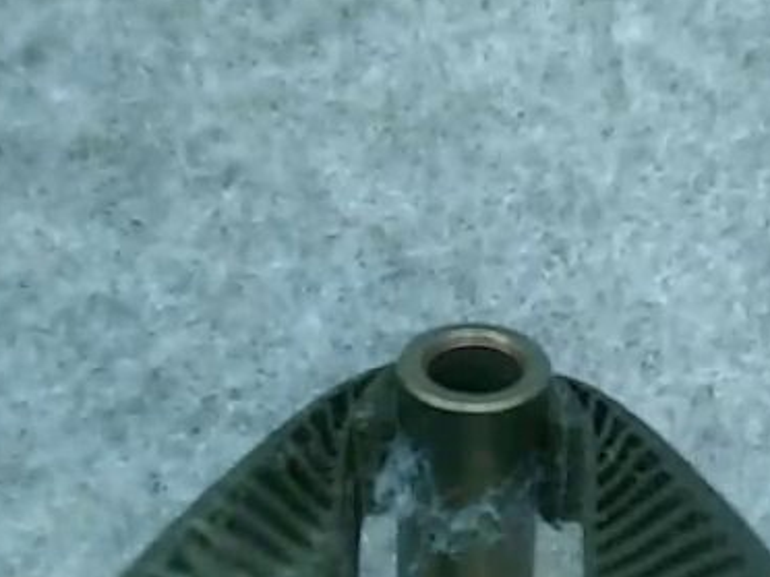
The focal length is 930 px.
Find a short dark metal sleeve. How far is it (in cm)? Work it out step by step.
Pixel: (462, 462)
Opposite edges: (402, 474), (538, 477)
Apparent size = √((538 - 402)² + (477 - 474)²) = 136 px
Physical size ≈ 1.7 cm
Distance from the camera = focal length × physical size / apparent size = 930 × 1.7 / 136 = 11.6 cm
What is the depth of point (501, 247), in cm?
14.3
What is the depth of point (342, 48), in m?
0.146
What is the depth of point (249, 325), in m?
0.147
